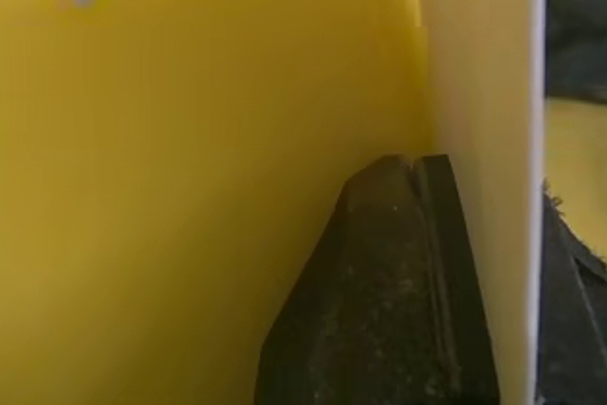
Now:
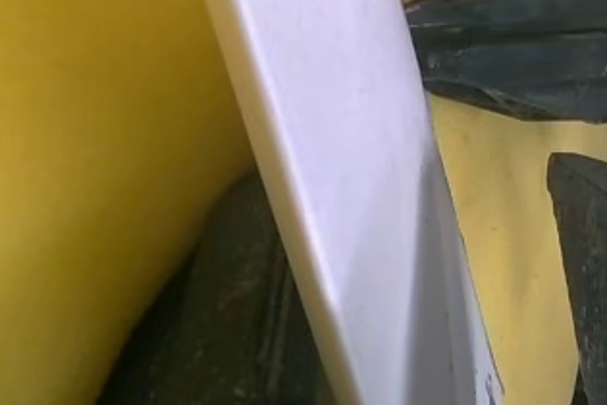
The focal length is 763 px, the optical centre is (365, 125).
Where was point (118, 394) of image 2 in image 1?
on the gripper
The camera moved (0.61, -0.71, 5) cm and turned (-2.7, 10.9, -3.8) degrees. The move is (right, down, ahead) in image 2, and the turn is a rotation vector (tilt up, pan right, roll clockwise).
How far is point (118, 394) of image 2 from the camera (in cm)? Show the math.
Match in image 1: it moves with the camera, so can't triangulate
Depth ≈ 6.2 cm
